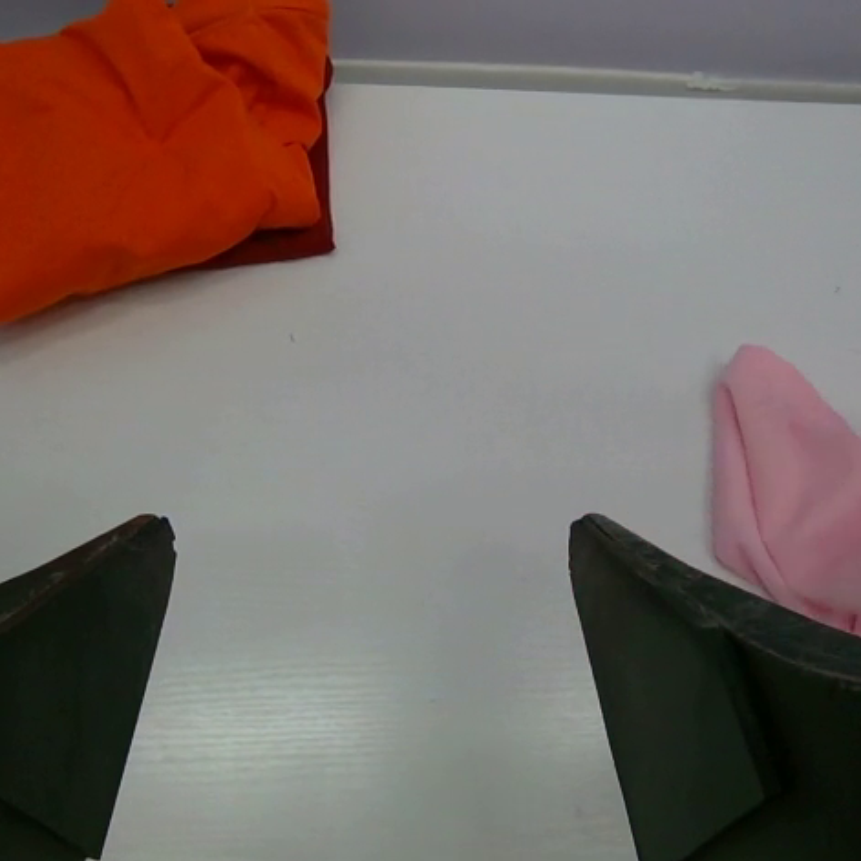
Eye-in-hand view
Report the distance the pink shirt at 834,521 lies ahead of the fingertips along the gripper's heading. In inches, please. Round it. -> 5 in
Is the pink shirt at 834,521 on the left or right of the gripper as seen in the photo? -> right
